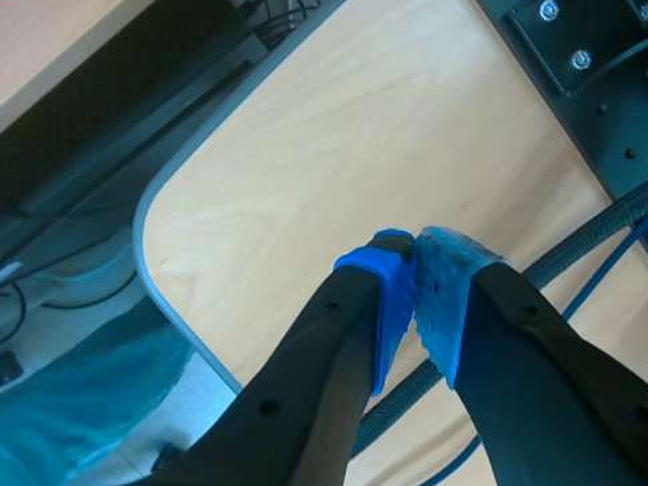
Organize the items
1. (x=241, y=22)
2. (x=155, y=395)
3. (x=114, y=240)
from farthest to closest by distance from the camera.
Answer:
(x=114, y=240), (x=155, y=395), (x=241, y=22)

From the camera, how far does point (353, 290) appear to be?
0.321ft

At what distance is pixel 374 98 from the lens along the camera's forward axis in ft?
0.933

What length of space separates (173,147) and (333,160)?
1.225 feet

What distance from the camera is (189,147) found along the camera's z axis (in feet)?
0.957

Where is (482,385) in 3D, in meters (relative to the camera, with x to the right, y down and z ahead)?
(0.030, 0.027, 0.098)

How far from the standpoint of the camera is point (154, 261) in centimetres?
30.4

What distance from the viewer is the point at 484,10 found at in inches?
10.72

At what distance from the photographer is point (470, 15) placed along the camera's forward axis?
274mm

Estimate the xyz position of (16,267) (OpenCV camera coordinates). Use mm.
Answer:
(-356, 28, 638)

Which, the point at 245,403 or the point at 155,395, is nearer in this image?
the point at 245,403

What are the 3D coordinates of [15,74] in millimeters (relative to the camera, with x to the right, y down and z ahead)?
(-171, -94, 303)

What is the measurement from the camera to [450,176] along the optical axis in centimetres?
29.1

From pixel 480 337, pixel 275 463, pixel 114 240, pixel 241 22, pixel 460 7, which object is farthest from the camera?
pixel 114 240

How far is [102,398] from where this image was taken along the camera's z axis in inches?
25.83

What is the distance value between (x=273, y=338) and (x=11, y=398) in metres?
0.473

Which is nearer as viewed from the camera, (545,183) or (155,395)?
(545,183)

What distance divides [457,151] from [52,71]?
234mm

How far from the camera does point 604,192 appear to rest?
29.0 centimetres

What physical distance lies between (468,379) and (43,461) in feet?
2.061

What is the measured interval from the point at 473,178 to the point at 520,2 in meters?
0.095

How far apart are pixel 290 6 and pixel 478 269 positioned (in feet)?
3.031

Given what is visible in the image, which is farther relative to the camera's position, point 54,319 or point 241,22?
point 54,319
